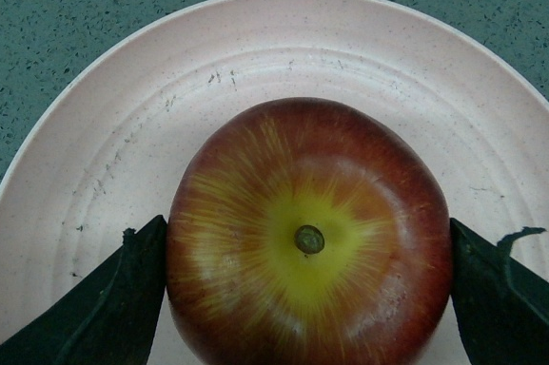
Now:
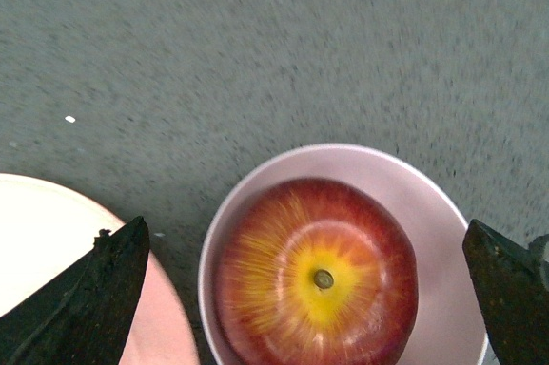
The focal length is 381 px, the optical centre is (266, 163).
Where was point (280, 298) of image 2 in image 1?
moved
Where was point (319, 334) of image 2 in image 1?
moved
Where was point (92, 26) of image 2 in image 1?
out of view
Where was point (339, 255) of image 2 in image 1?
moved
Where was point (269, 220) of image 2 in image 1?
moved
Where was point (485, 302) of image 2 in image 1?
on the gripper
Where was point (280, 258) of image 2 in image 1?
moved
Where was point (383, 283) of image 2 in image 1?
moved
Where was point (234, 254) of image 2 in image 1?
moved
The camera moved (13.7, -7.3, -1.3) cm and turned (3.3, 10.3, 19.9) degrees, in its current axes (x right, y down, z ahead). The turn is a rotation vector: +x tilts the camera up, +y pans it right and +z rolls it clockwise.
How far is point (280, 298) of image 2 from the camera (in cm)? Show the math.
In image 1: it moved, so can't triangulate
Depth by eye ≈ 12.8 cm
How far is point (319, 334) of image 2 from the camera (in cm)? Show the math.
In image 1: it moved, so can't triangulate
Depth by eye ≈ 12.5 cm
